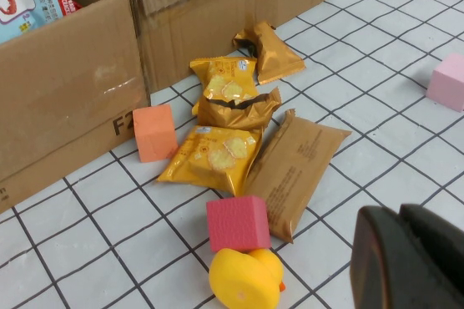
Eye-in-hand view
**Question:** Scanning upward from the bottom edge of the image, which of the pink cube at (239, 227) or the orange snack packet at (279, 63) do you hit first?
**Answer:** The pink cube.

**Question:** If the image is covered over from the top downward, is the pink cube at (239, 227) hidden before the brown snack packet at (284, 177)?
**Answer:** No.

